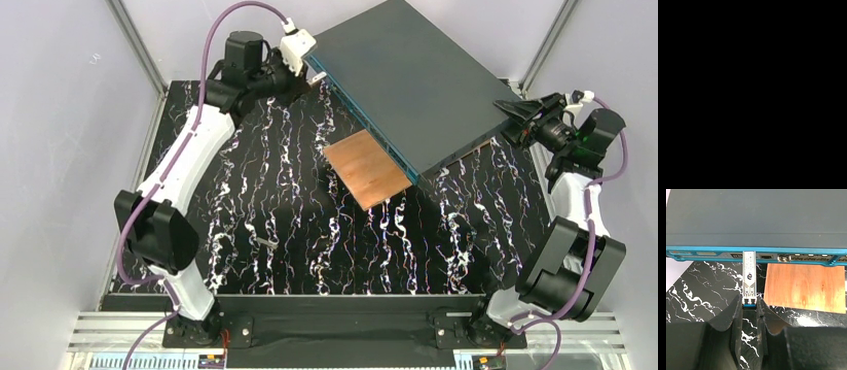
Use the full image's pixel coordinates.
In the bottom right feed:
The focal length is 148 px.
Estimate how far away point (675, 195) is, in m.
0.193
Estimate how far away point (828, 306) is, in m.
0.395
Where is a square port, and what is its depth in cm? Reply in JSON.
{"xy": [765, 256], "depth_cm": 17.9}
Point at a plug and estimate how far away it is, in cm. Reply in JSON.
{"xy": [748, 274], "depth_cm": 14.3}
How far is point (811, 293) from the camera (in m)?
0.412
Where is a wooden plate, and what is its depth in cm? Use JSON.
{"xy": [804, 287], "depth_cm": 42.1}
